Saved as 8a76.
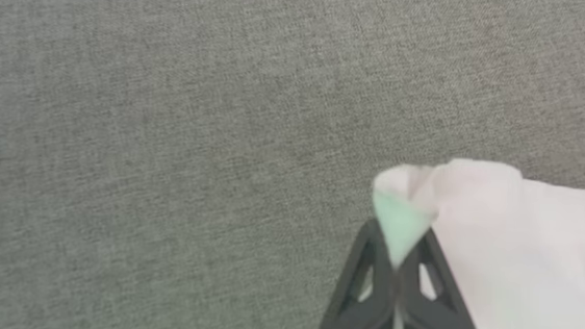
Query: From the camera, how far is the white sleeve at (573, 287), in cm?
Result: Roughly 14.0 cm.
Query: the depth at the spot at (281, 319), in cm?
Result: Maybe 16.9 cm.
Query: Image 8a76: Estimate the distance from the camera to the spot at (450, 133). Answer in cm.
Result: Approximately 17.6 cm.
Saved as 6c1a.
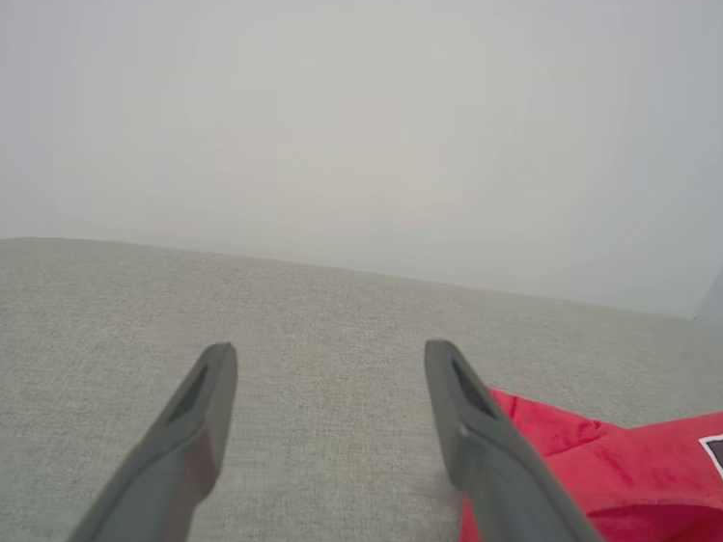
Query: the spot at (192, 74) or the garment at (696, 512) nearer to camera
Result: Going with the garment at (696, 512).
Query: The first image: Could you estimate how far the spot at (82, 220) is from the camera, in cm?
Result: Roughly 17.7 cm from the viewpoint.
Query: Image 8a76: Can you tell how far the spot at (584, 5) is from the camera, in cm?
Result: About 18.7 cm from the camera.
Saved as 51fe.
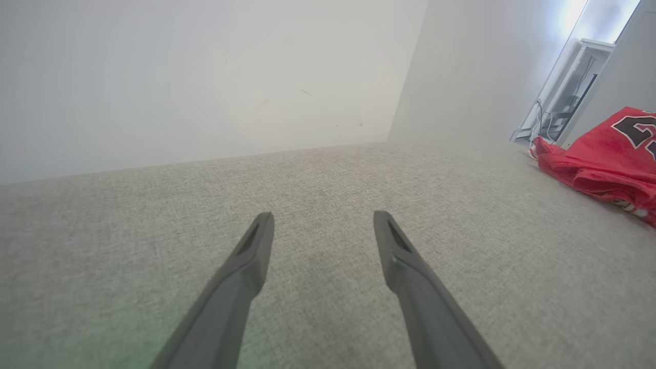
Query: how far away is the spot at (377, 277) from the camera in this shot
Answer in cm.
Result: About 12.1 cm from the camera.
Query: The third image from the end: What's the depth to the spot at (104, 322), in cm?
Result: The camera is 17.2 cm from the spot at (104, 322).
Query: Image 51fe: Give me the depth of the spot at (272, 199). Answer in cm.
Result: About 16.5 cm.
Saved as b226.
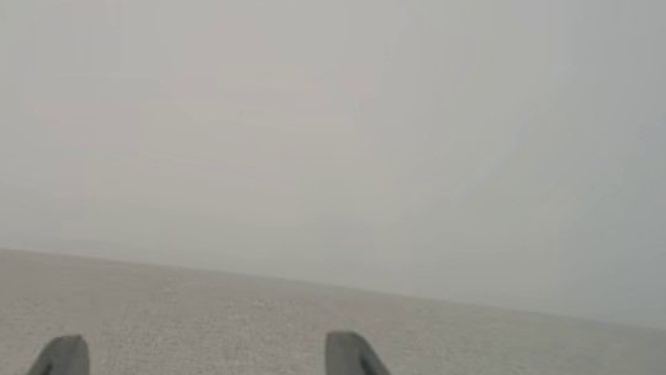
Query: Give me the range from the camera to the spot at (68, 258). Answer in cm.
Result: I'd estimate 44.4 cm.
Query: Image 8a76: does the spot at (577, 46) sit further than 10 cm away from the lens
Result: yes
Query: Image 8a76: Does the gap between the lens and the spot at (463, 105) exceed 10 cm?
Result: yes
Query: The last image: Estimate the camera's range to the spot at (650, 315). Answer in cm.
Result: Its depth is about 78.2 cm.
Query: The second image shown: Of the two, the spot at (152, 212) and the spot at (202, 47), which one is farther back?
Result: The more distant is the spot at (152, 212).
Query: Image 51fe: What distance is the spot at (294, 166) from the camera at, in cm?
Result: The spot at (294, 166) sits about 20.8 cm away.
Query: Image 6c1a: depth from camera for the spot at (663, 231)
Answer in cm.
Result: Close to 68.9 cm.
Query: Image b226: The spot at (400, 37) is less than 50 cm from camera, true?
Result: no
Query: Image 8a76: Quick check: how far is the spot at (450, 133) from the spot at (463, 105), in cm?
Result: Around 1.2 cm, point to point.
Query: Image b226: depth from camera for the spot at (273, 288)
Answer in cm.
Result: It's roughly 43.4 cm from the lens.
